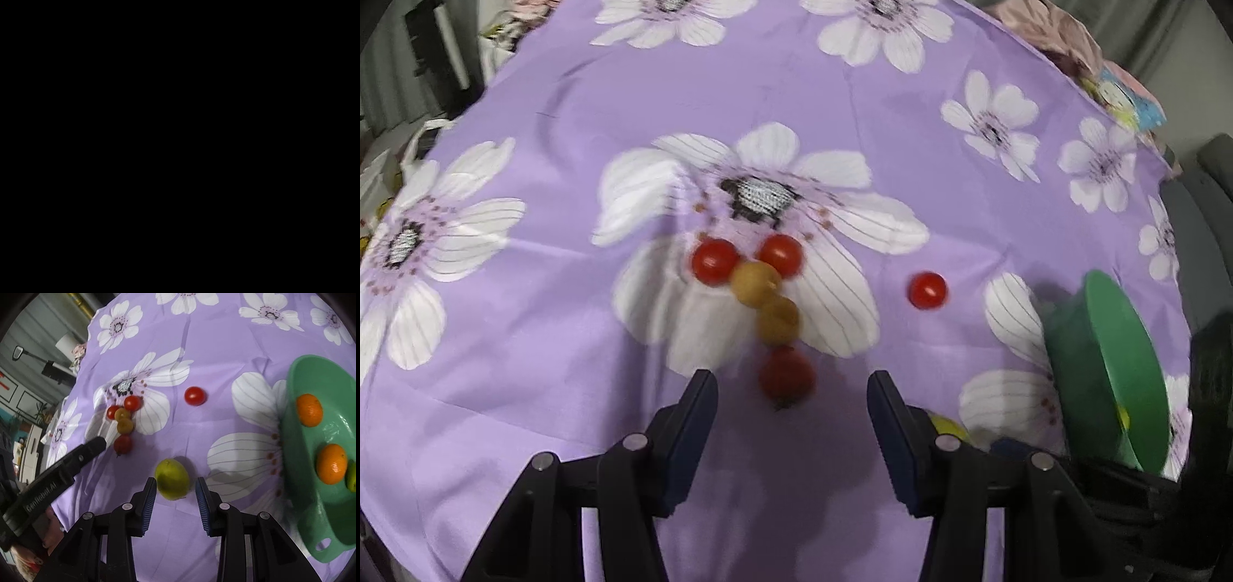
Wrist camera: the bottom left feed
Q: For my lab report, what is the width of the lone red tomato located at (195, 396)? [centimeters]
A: 3.1 centimeters.
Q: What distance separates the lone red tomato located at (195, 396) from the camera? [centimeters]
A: 16.9 centimeters.
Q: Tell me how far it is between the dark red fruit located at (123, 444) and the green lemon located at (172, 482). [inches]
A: 3.8 inches.
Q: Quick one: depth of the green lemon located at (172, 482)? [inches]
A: 4.8 inches.
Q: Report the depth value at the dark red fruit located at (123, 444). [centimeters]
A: 17.9 centimeters.
